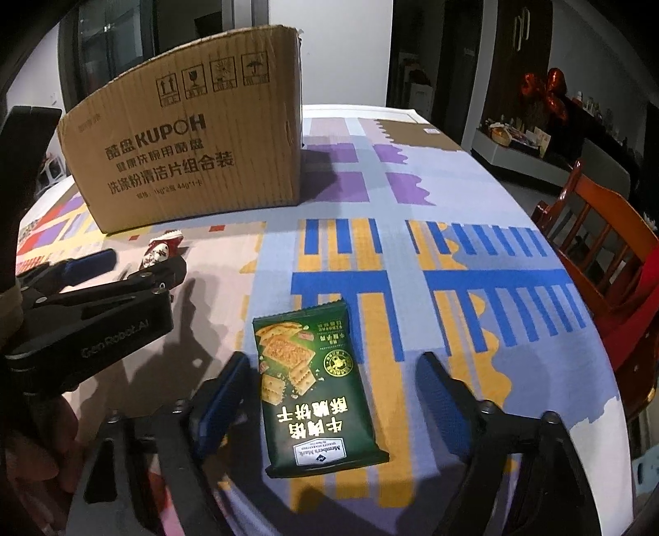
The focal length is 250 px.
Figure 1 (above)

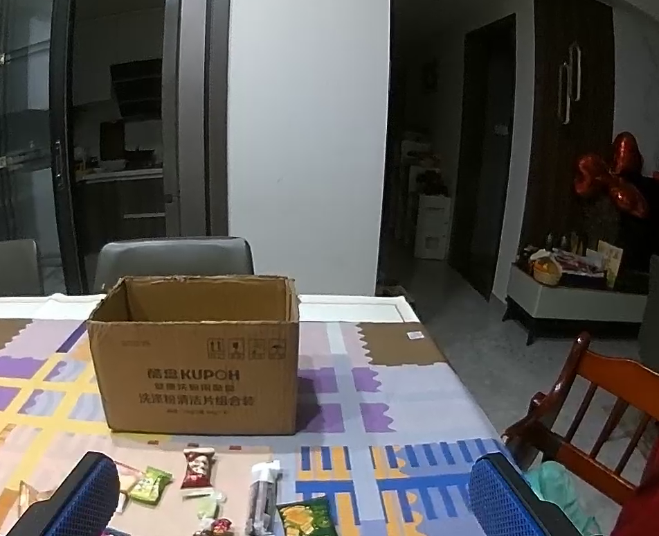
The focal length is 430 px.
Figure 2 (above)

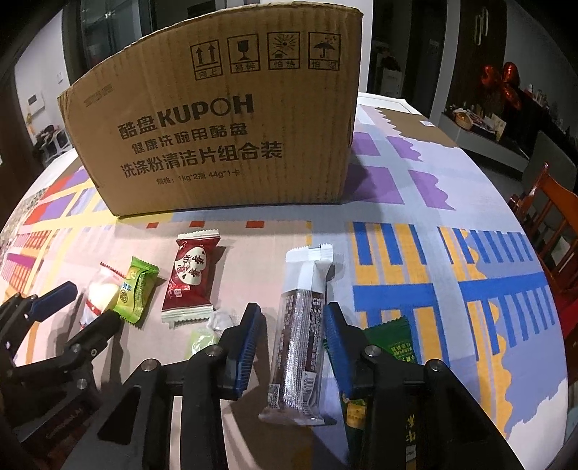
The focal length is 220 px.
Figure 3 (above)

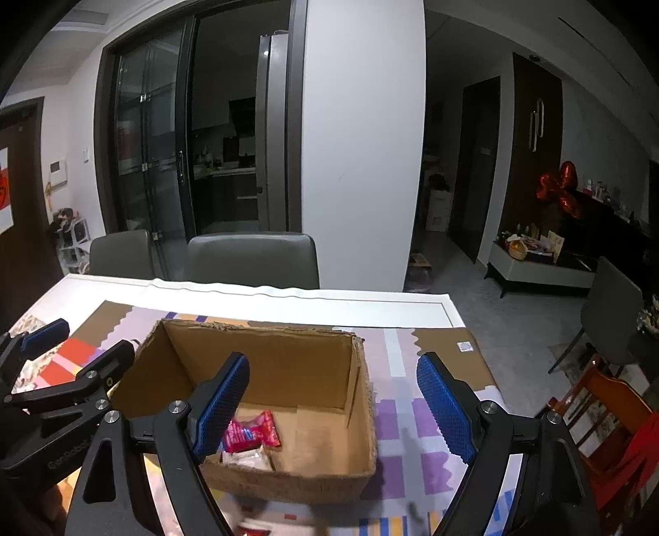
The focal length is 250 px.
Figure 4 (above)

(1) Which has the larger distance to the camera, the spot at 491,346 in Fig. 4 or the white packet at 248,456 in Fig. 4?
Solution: The spot at 491,346 in Fig. 4.
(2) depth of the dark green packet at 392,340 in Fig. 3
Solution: 11 cm.
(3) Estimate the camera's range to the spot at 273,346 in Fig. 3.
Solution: 12 cm.
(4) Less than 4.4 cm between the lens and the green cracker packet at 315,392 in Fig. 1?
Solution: No.
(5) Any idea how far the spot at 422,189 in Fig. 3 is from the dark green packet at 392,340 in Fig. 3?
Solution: 17 cm.
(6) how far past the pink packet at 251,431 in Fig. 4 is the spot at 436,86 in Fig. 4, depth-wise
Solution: 229 cm.
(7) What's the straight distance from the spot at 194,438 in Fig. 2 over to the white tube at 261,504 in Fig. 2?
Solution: 15 cm.
